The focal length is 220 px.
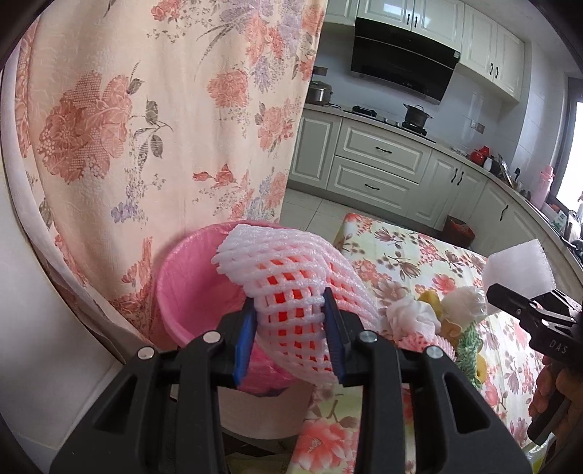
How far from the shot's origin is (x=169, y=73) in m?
0.181

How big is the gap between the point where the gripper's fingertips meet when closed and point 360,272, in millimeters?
314

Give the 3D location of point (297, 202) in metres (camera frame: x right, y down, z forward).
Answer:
(0.064, -0.311, 1.853)

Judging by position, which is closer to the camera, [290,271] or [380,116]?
[290,271]

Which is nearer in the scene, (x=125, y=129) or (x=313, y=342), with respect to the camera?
(x=313, y=342)

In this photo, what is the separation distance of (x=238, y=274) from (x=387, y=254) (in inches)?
16.82

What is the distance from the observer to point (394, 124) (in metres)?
1.456

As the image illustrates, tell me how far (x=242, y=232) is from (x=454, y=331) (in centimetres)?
33.8

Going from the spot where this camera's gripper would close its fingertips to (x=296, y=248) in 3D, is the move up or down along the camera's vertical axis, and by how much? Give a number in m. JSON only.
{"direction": "up", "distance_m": 0.030}

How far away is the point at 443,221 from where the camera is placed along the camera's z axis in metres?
1.630

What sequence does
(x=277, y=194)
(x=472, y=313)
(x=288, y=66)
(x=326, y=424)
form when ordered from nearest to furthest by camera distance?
(x=326, y=424), (x=472, y=313), (x=288, y=66), (x=277, y=194)

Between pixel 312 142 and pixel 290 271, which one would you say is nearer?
pixel 290 271

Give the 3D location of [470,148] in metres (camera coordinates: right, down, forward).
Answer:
(1.825, -0.929, 1.577)

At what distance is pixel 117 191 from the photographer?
15.8 centimetres

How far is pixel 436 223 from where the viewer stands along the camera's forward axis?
1.670 metres

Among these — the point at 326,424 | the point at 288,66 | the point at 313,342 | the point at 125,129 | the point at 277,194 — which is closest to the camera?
the point at 313,342

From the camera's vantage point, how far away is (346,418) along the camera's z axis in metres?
0.207

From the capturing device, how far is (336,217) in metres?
1.756

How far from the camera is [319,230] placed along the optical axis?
5.236 ft

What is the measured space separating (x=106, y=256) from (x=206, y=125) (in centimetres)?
23.1

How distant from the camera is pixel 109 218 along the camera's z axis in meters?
0.157

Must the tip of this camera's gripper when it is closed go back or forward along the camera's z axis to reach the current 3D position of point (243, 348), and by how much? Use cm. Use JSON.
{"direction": "back", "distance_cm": 5.2}

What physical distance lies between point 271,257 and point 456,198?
1.985 metres

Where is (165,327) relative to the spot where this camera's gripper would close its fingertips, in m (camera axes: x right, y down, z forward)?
(-0.130, 0.056, 0.067)

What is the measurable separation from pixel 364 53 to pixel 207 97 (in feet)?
6.407

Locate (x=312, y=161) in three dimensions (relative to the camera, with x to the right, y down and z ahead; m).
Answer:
(0.183, -0.656, 1.796)

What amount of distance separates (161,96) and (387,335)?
1.493 ft
